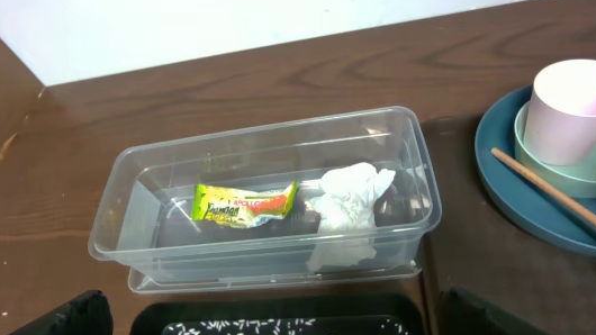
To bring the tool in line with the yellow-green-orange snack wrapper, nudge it left.
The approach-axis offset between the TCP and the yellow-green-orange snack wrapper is 29.4 cm.
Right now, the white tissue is 31.3 cm from the gripper tips.
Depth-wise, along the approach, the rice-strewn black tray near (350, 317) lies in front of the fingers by 18.4 cm.
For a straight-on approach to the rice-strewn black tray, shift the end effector 7.6 cm right and 20.0 cm down.
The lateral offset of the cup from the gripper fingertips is 28.9 cm right.
